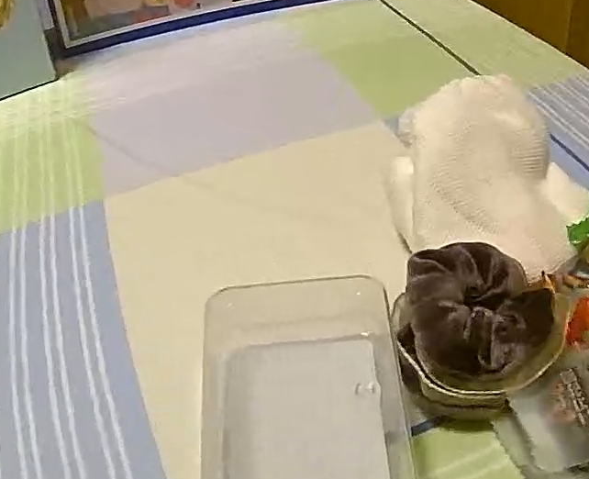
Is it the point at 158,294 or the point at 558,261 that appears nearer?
the point at 558,261

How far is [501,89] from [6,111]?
0.306 metres

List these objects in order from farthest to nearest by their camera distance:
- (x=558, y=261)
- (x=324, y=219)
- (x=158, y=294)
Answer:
1. (x=324, y=219)
2. (x=158, y=294)
3. (x=558, y=261)

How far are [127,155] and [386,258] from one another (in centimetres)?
15.4

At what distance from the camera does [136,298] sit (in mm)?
262

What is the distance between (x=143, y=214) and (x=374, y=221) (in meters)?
0.103

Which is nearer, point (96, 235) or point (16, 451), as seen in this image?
point (16, 451)

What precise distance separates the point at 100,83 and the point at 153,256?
0.190 m

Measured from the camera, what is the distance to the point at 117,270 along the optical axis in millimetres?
277

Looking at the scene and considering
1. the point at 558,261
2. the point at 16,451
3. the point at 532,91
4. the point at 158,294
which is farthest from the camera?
the point at 532,91

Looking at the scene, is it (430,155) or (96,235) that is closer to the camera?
(430,155)

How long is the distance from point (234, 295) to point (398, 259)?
66 millimetres

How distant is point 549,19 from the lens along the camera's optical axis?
730 mm

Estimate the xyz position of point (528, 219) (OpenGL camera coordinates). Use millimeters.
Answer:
(86, 9, -242)

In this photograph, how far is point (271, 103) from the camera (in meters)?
0.377

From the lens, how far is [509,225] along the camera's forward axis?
0.238 metres

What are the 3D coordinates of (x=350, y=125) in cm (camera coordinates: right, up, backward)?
(2.9, 5.9, -35.0)

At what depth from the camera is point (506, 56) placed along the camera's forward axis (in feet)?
1.350

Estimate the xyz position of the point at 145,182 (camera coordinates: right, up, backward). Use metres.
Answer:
(-0.072, 0.029, -0.325)

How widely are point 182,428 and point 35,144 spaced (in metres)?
0.224

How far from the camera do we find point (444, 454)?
0.650ft

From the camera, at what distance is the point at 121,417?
217mm

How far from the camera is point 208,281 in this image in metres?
0.266
